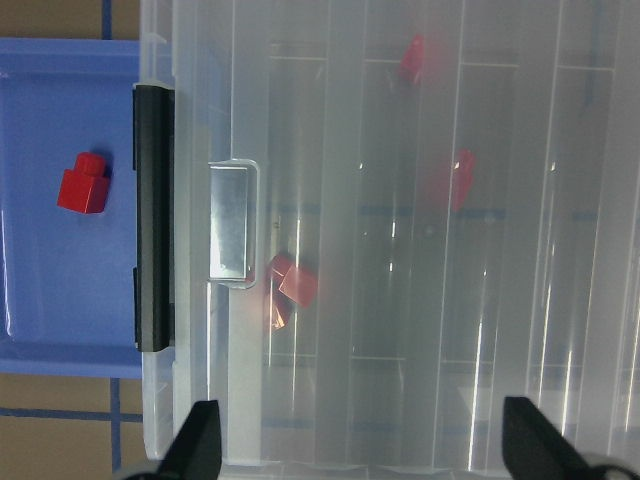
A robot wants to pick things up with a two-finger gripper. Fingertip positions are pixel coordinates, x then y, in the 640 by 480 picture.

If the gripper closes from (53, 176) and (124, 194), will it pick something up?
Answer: Yes

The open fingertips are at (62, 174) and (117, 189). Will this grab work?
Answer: Yes

